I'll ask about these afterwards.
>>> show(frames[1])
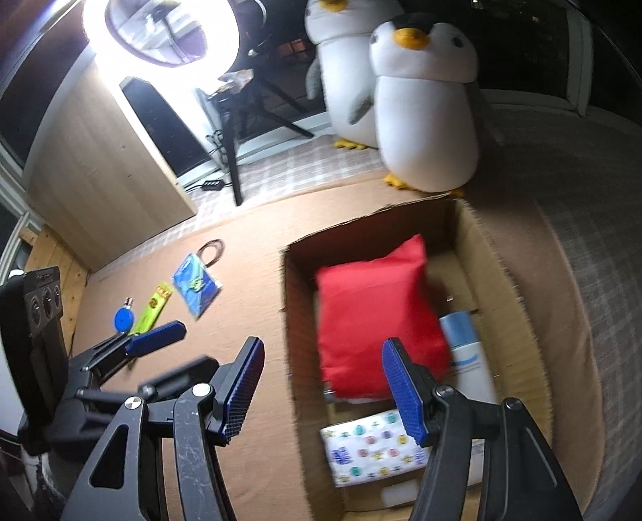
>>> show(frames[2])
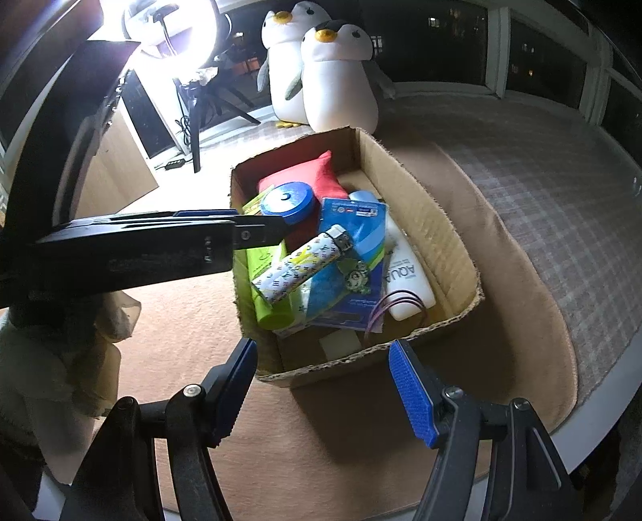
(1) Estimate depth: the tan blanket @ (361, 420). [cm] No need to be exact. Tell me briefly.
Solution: Approximately 17 centimeters.
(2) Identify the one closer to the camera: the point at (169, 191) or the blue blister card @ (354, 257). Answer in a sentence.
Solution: The blue blister card @ (354, 257) is the nearer one.
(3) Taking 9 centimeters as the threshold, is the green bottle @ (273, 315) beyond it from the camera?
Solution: Yes.
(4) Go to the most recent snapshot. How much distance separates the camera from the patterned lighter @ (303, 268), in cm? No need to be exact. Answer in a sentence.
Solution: I'd estimate 17 centimeters.
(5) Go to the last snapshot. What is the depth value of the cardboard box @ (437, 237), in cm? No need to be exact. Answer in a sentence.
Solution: The depth is 19 centimeters.
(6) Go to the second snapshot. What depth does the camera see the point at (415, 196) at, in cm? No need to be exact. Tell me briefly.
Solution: Approximately 21 centimeters.
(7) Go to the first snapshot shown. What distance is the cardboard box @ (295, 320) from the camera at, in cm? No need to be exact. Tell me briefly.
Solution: Roughly 20 centimeters from the viewpoint.
